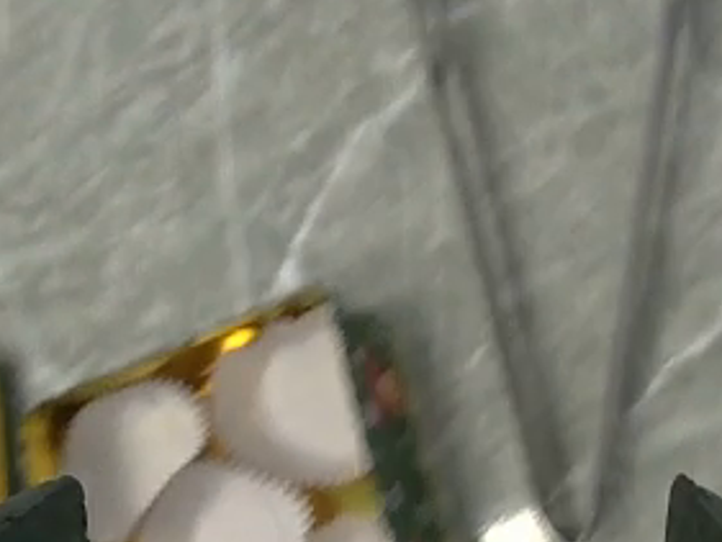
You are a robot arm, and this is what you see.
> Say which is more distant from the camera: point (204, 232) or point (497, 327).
Point (204, 232).
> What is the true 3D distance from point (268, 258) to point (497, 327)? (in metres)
Around 0.123 meters.
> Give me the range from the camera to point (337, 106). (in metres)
Around 0.496 meters.
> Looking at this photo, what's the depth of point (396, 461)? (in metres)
Around 0.407 meters.
